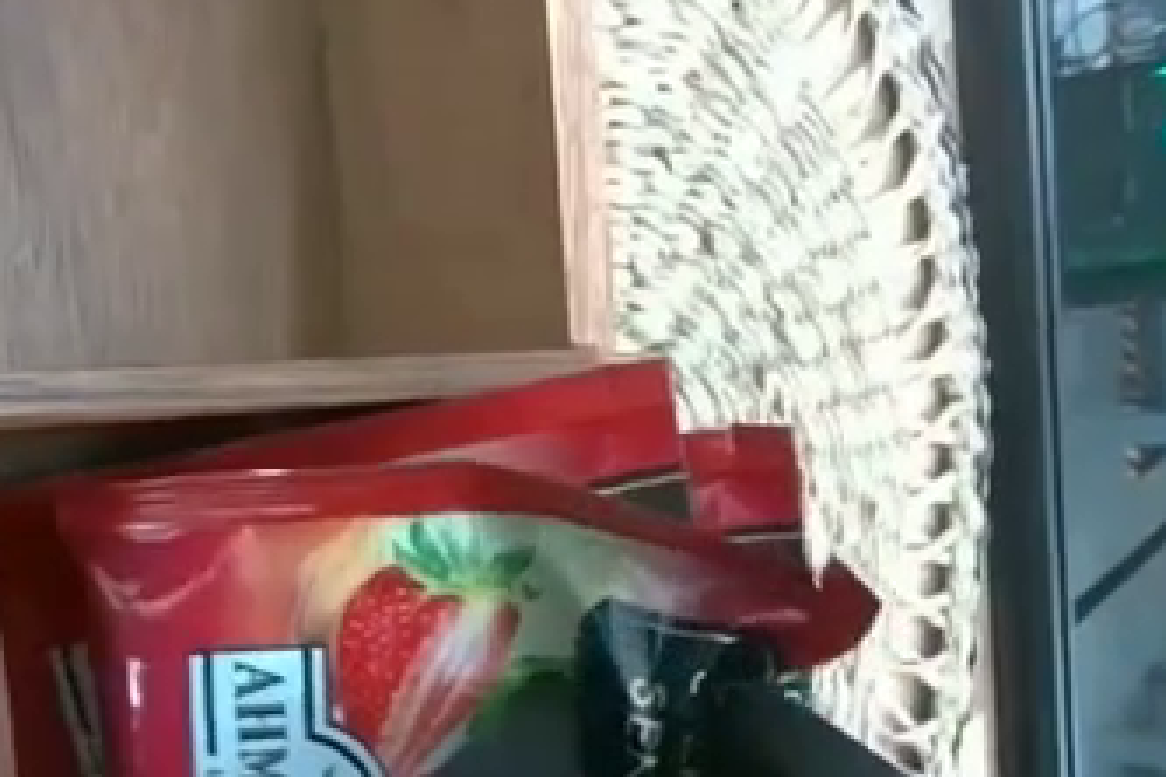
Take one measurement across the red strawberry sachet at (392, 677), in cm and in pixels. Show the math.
True size ~ 6.5 cm
Endpoints: (109, 725), (869, 597)
Size in pixels = sqrt((869 - 109)**2 + (725 - 597)**2) = 771 px
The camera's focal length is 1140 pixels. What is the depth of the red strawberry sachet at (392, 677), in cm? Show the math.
Distance from the camera = focal length * true size / size in pixels = 1140 * 6.5 / 771 = 9.6 cm
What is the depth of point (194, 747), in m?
0.09
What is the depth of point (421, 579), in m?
0.10
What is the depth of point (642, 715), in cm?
9.6
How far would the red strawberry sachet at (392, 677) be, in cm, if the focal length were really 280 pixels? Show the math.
Distance from the camera = focal length * true size / size in pixels = 280 * 6.5 / 771 = 2.4 cm
